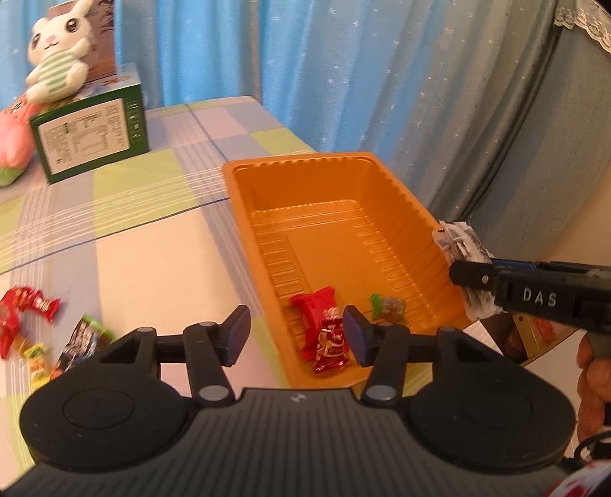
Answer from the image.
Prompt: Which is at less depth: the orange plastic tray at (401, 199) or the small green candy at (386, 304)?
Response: The small green candy.

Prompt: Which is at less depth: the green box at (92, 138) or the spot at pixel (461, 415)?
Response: The spot at pixel (461, 415).

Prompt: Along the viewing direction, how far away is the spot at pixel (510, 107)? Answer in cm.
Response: 78.2 cm.

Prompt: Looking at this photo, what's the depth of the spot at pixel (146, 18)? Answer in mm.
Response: 420 mm.

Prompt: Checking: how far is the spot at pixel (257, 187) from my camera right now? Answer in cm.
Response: 34.5 cm.

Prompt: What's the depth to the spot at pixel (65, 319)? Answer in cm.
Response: 21.7 cm.

